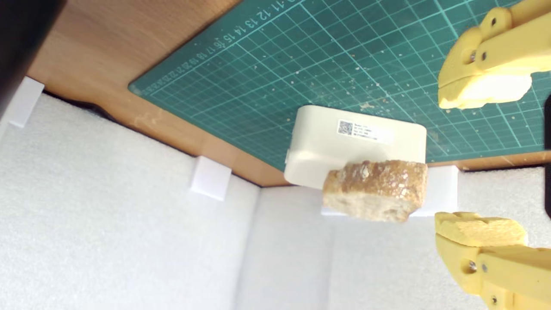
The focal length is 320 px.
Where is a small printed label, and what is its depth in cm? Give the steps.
Pixel: (349, 128)
Edge pixels: (338, 125), (393, 138)
Size in the image = √((393 − 338)² + (138 − 125)²) = 57 px
Physical size ≈ 6.0 cm
Distance from the camera = focal length × physical size / size in the image = 320 × 6.0 / 57 = 33.7 cm
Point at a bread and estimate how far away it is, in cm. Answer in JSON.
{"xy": [373, 190], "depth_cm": 28.0}
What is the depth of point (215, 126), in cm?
46.5
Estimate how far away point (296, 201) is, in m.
0.638
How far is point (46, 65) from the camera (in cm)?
40.7
